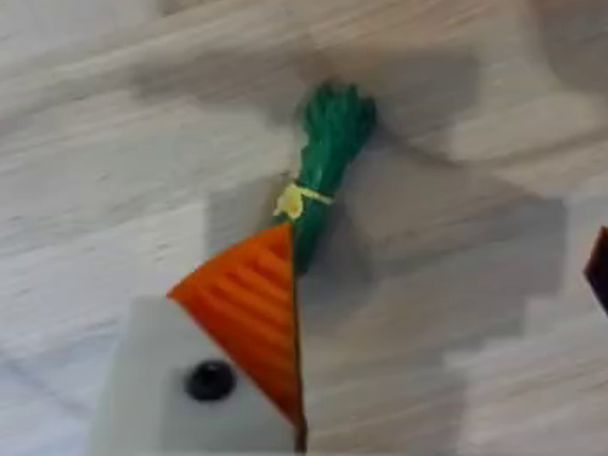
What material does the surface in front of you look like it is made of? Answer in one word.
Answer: Wood
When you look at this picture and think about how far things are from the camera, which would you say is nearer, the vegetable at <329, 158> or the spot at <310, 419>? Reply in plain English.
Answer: The vegetable at <329, 158> is nearer the lens.
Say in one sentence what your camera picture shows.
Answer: A green bundle that looks like a toy vegetable, tied with a yellow band, lies on a pale wood-grain surface beside an orange ridged gripper finger.
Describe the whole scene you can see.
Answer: A pale, wood-grained surface with soft grey shadows fills the view. Near the middle lies a dark green bundle, possibly a toy leafy vegetable, tied with a yellow band. An orange ridged finger on a pale grey mount with a black round spot reaches in from the bottom left, and a dark tip with an orange edge shows at the right edge.
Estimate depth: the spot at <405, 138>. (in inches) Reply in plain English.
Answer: About 12.9 inches from the camera.
